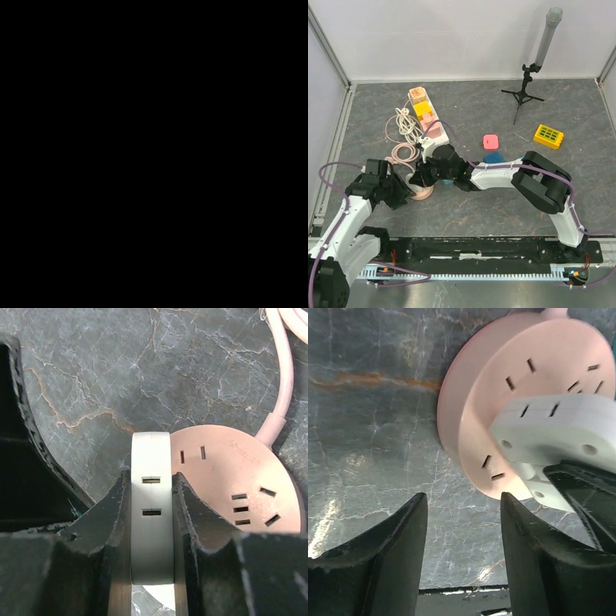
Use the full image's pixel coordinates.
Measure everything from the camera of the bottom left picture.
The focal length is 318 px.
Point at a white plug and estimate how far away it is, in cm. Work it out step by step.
Position in the image: (150, 457)
Endpoints: (152, 432), (152, 584)
Size in pixels = 584 - 432 = 152 px
Real size ~ 5.9 cm
Depth = focal length * real size / size in pixels = 318 * 5.9 / 152 = 12.3 cm
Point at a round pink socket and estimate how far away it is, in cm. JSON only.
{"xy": [237, 473], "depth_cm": 16.5}
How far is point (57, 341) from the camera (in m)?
0.305
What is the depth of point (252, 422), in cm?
19.5
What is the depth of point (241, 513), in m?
0.159
